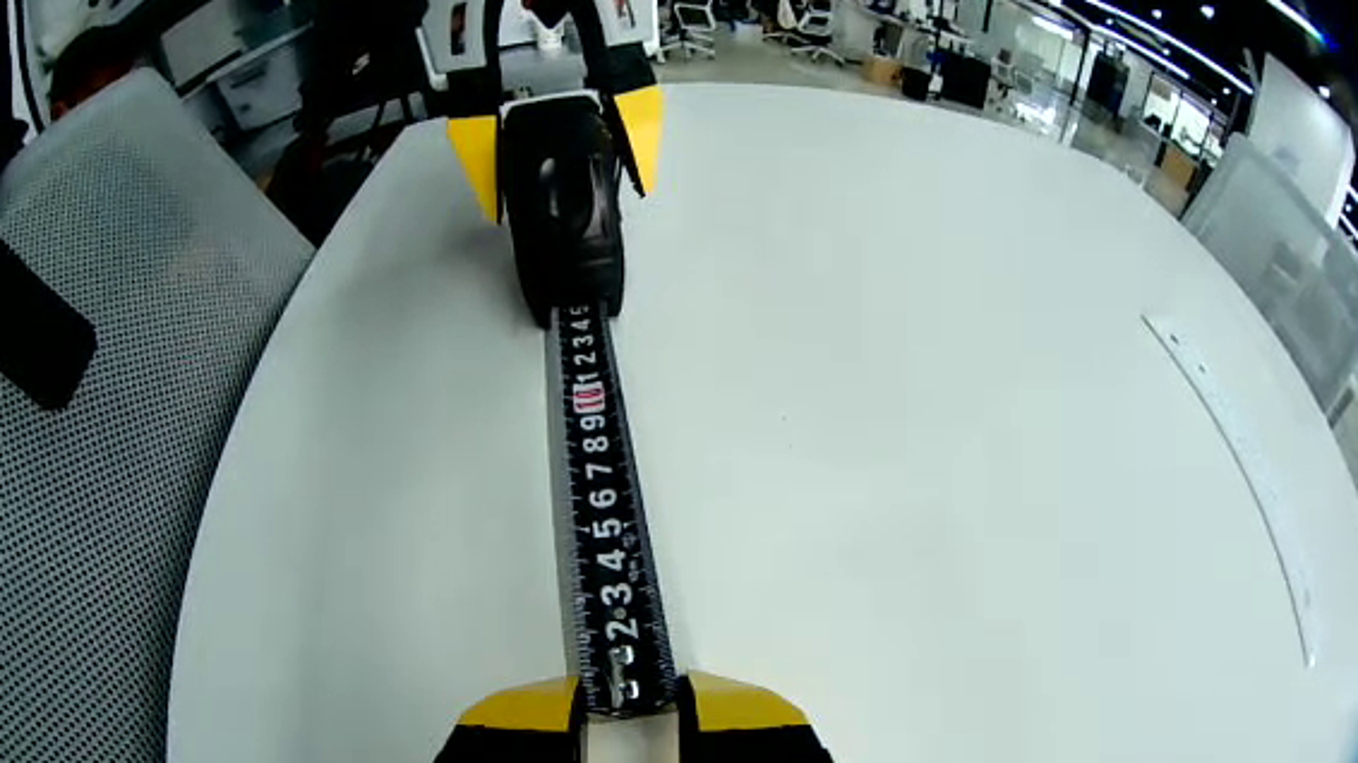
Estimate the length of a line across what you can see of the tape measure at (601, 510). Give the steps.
True span ≈ 2.5 cm
Endpoints: (557, 519), (642, 503)
Apparent span = √((642 − 557)² + (519 − 503)²) = 86 px
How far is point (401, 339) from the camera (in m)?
0.218
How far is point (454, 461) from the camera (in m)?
0.175
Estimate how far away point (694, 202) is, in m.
0.278
